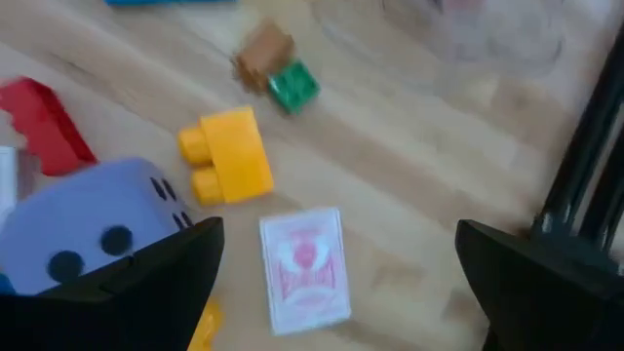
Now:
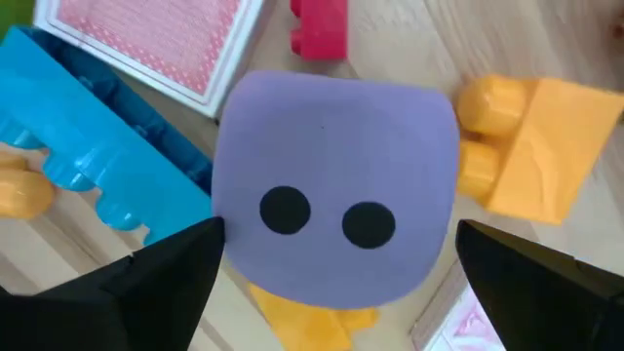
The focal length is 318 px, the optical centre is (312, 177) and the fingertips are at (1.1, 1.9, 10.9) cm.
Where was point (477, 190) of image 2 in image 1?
[216, 197]
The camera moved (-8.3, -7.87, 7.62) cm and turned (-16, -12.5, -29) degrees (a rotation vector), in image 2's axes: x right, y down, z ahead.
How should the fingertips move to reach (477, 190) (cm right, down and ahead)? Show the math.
Same point in image 1: (216, 197)
Lens distortion: small
Without the rotation = (216, 197) rotated by (16, 12.5, 29) degrees = (308, 79)
Shift in x = 308 - 477 = -169 px
Pixels from centre = 308 - 312 = -4 px
Depth = (focal length * move right - pixels from centre * move ahead) / shift = (318 * (-8.3) - (-4) * 7.62) / (-169) = (-2639.4 - (-30.48)) / (-169) = -2608.92 / (-169) = 15.4 cm
Right of the camera = (x - centre x) * depth / focal length = (477 - 312) * 15.4 / 318 = 8.0 cm
Down from the camera = (y - centre y) * depth / focal length = (190 - 177) * 15.4 / 318 = 0.6 cm
Offset = (right, down, depth) - fingertips = (8.0, 0.6, 15.4) - (1.1, 1.9, 10.9) = (6.9, -1.3, 4.5) cm
Between the fingers? no
